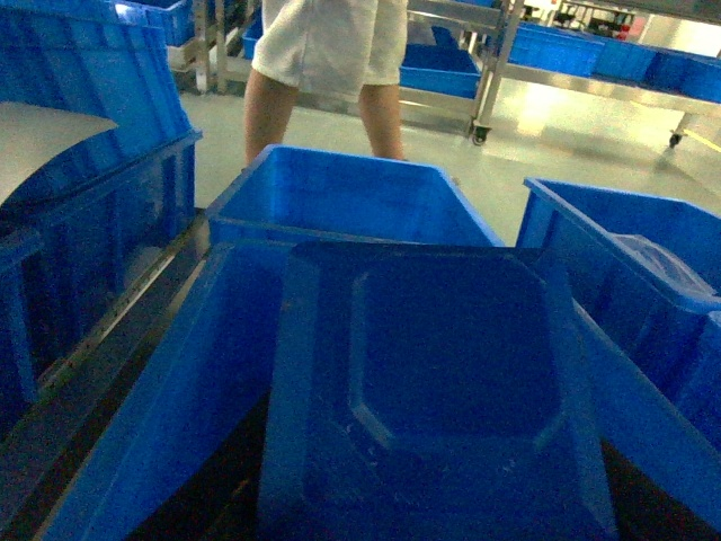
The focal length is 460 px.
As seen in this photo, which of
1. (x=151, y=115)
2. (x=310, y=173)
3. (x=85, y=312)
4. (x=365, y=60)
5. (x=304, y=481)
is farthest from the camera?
(x=365, y=60)

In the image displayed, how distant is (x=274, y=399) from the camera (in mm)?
63

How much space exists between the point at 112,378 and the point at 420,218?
22.38 inches

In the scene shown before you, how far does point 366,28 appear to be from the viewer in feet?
3.090

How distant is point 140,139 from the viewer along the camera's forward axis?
60.1 cm

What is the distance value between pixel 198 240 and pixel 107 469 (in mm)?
569

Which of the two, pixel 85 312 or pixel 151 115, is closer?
pixel 85 312

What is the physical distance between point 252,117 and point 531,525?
115.8cm

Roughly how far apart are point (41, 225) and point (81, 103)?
0.589 ft

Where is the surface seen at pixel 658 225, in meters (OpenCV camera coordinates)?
(0.566, -0.110, 0.894)

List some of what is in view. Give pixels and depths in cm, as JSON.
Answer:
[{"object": "crate", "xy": [169, 393], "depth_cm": 24.7}]

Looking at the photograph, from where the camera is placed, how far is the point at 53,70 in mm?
447

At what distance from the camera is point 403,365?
0.217ft

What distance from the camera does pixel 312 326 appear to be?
6.7cm

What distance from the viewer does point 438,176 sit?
78.5 centimetres

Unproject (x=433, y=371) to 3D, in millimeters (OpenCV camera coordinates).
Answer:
(9, 13, 67)

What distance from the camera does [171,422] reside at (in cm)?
25.8

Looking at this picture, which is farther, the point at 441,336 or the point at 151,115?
the point at 151,115
